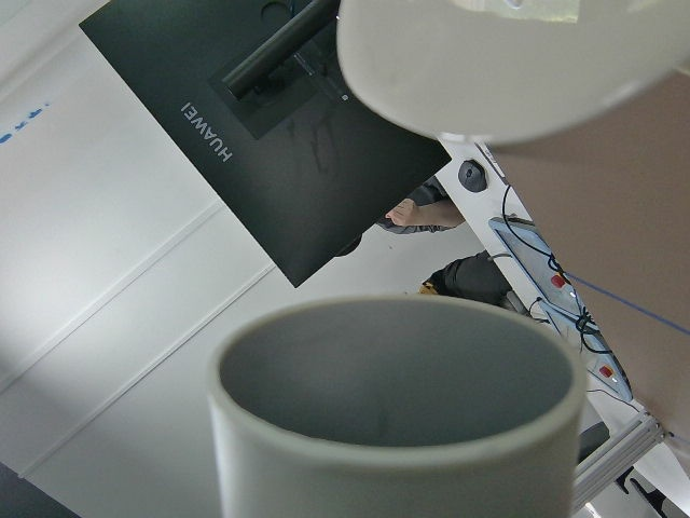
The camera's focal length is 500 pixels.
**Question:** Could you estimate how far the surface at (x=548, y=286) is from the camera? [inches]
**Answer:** 47.4

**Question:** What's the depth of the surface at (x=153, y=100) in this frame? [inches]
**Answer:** 29.8

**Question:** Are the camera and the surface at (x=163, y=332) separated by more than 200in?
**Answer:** No.

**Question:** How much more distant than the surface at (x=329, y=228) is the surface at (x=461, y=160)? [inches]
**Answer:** 16.2

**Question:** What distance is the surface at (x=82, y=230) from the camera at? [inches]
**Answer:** 95.1

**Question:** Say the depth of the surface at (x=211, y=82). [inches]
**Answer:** 29.7

